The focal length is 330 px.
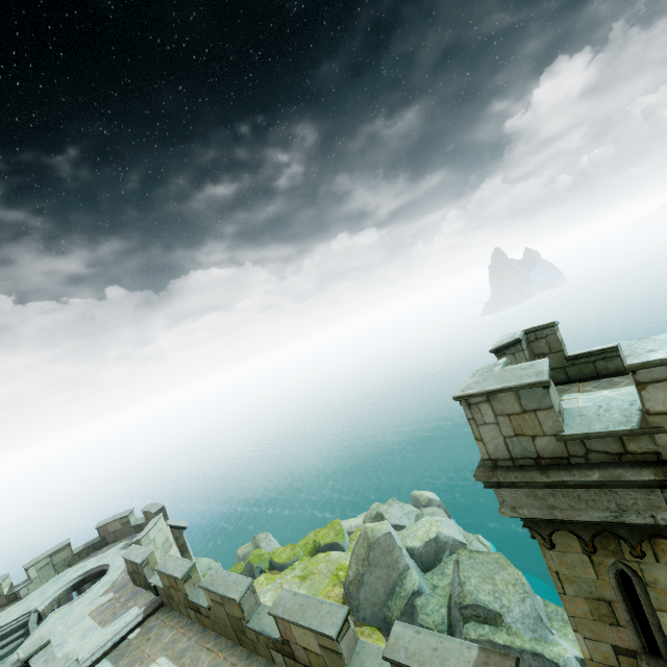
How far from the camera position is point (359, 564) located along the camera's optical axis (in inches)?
898

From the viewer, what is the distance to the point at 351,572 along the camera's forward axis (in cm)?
2297

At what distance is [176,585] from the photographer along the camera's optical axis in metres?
12.3

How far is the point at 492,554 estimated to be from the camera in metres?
19.6

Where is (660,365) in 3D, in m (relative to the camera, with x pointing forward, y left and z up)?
(3.76, -3.68, -0.36)

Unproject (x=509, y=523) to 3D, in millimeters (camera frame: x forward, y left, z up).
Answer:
(41531, -21869, -23686)

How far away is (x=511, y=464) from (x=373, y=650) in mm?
5647

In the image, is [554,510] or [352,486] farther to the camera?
[352,486]

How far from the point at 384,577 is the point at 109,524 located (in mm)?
18335

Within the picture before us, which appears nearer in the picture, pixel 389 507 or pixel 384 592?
pixel 384 592

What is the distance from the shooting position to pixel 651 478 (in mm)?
3963

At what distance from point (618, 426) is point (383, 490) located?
6342 cm

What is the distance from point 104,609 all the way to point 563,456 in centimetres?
1944

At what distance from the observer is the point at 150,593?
14328 millimetres

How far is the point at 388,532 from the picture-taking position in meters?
23.0

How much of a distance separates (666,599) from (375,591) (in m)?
21.4

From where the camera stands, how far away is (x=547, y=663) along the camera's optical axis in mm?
14680

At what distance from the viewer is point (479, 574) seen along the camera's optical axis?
18.5 metres

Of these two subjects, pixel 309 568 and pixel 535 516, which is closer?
pixel 535 516

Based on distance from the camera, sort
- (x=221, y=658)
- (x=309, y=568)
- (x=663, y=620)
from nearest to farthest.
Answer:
(x=663, y=620)
(x=221, y=658)
(x=309, y=568)

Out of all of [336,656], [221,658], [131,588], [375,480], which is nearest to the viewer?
[336,656]

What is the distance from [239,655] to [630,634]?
33.1ft

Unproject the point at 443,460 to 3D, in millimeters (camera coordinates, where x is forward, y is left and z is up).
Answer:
(67125, -22130, -25487)
